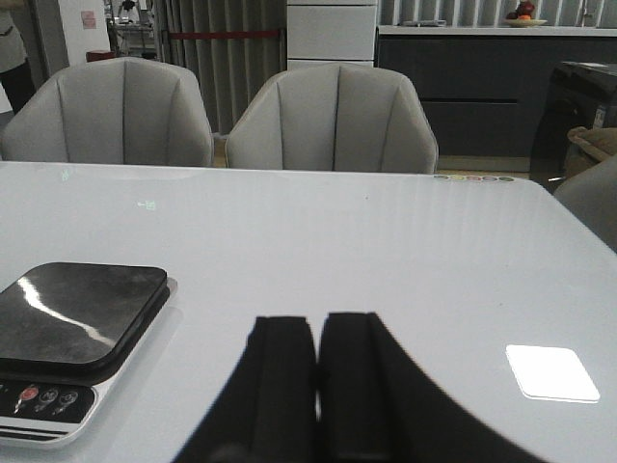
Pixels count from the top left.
Operator: From this vantage point, how far off is the spot at pixel 150,228, in cm?
Robot: 65 cm
Operator: Estimate how far from the lens the spot at pixel 507,396 is. [cm]
Robot: 36 cm
Operator: Which one is deeper in the image, the spot at pixel 411,202 or the spot at pixel 62,429?
Robot: The spot at pixel 411,202
Operator: depth from camera for the spot at pixel 82,253
[cm]
Robot: 58 cm
Operator: Work out how far the spot at pixel 198,99 is from the camera's viewpoint. [cm]
Robot: 114 cm
